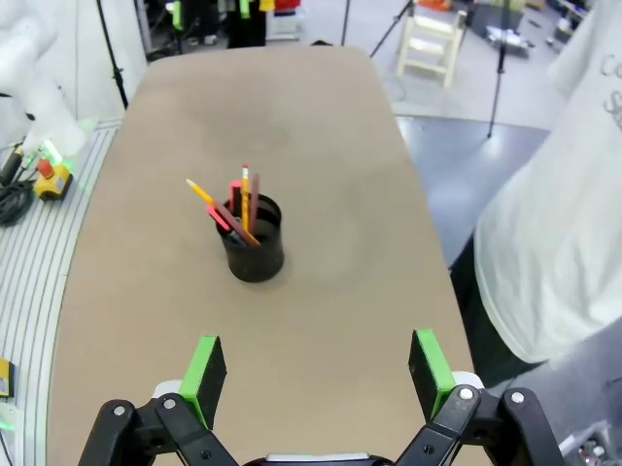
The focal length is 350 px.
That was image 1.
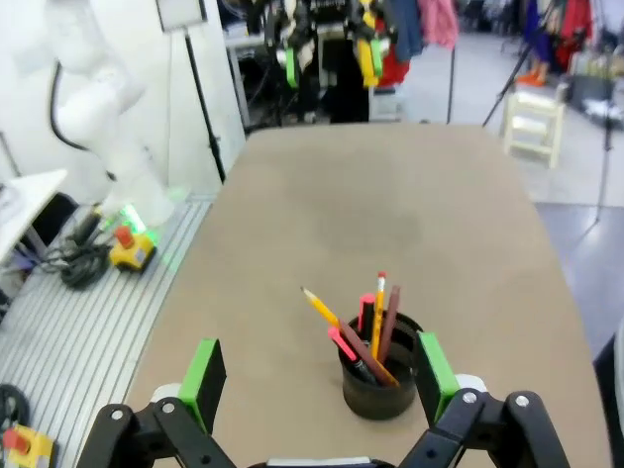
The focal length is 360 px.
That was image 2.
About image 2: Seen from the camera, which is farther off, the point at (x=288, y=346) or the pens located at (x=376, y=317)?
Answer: point at (x=288, y=346)
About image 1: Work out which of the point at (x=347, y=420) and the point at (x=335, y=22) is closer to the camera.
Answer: point at (x=347, y=420)
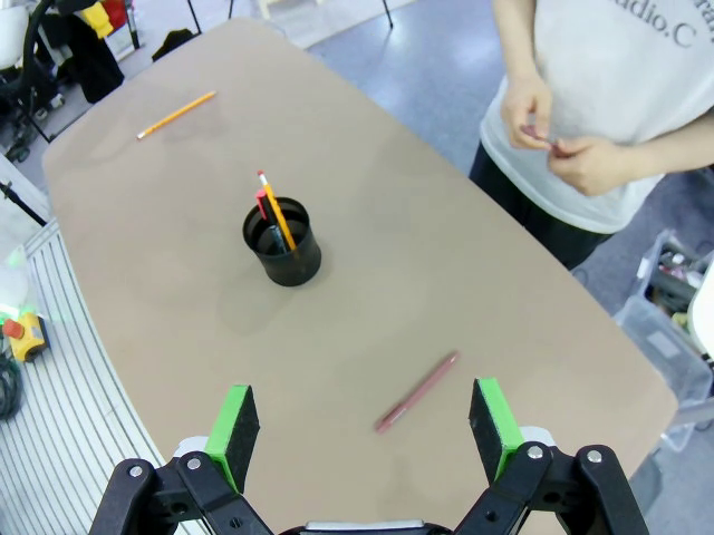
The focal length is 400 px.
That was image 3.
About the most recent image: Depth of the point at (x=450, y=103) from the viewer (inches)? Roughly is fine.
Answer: 74
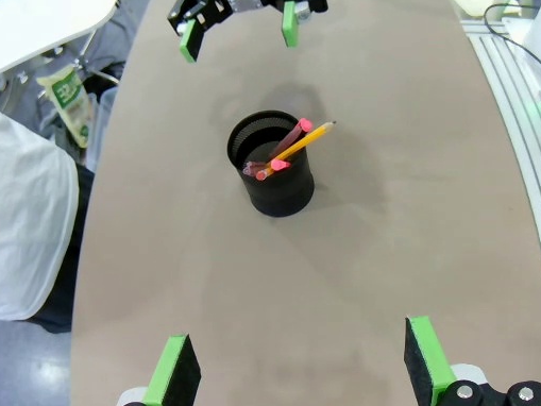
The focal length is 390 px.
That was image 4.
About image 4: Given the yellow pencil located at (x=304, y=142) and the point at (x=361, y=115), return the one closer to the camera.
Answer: yellow pencil located at (x=304, y=142)
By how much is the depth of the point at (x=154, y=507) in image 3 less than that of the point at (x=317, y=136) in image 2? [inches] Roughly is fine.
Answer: 29
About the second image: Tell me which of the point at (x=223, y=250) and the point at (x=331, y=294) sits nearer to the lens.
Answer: point at (x=331, y=294)
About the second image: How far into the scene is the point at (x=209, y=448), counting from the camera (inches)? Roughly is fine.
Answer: 3
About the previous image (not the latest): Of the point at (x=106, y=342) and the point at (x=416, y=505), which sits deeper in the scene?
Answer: point at (x=106, y=342)
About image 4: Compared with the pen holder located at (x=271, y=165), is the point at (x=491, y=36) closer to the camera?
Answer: No.
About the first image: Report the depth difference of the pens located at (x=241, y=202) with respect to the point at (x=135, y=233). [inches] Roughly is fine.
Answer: -3
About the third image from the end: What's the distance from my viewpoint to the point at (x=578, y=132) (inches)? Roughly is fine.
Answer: 103
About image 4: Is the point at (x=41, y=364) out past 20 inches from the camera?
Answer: Yes.
